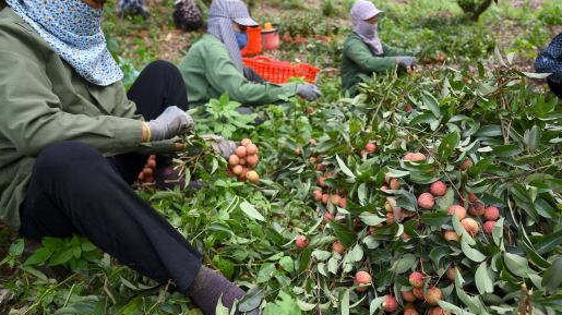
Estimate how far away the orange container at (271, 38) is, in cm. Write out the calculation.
Opposite edges: (267, 22), (271, 50)
True span ≈ 26.6 cm
Span in the image = √((271 - 267)² + (50 - 22)²) = 28 px
Focal length ≈ 400 px
Depth = focal length · true span / span in the image = 400 · 26.6 / 28 = 380.0 cm
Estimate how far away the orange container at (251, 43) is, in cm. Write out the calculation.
Opposite edges: (251, 27), (251, 56)
True span ≈ 24.3 cm
Span in the image = 56 - 27 = 29 px
Depth = focal length · true span / span in the image = 400 · 24.3 / 29 = 335.2 cm
